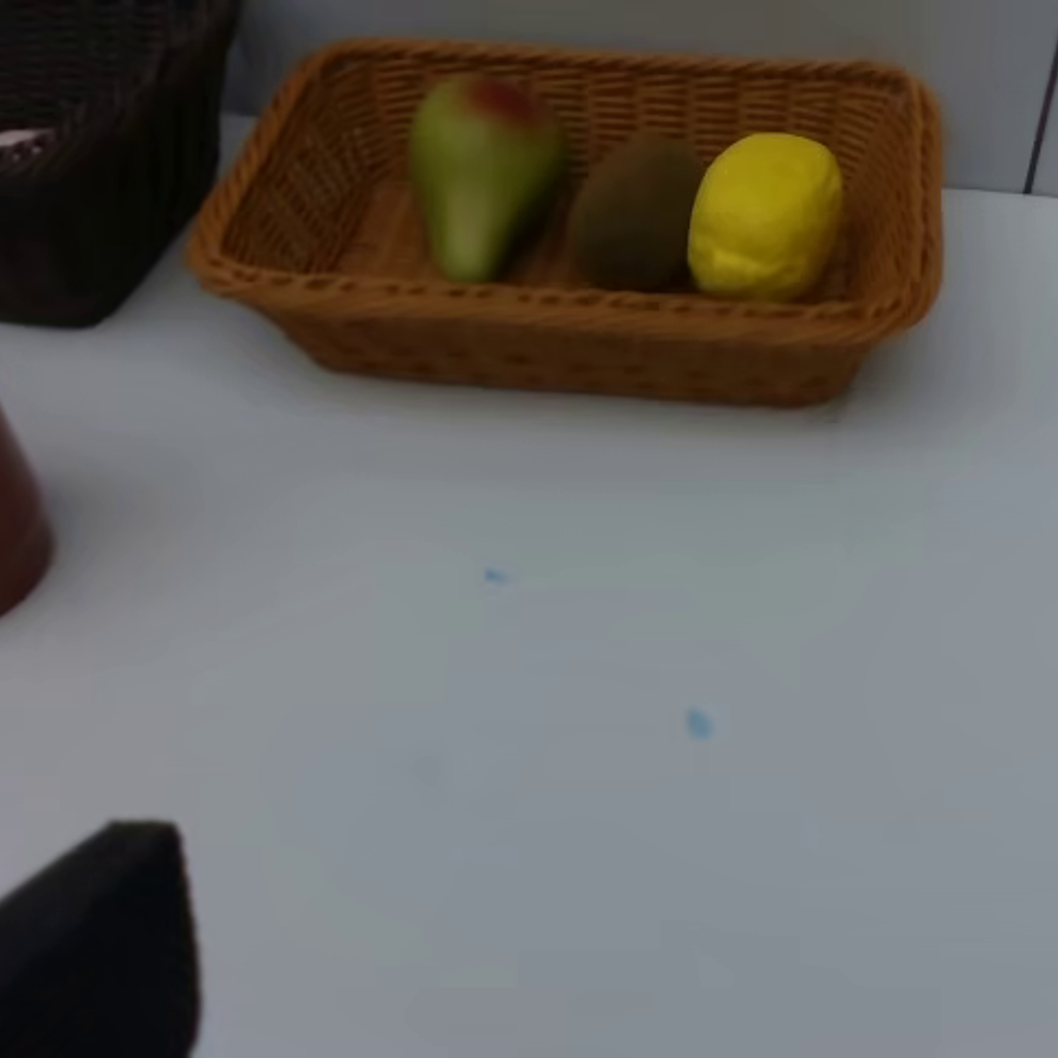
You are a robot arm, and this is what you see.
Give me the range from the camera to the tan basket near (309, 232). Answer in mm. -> ~598mm
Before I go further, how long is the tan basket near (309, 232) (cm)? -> ~29.4cm
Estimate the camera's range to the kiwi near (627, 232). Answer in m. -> ~0.559m
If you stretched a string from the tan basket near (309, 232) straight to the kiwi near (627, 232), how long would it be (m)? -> ~0.148m
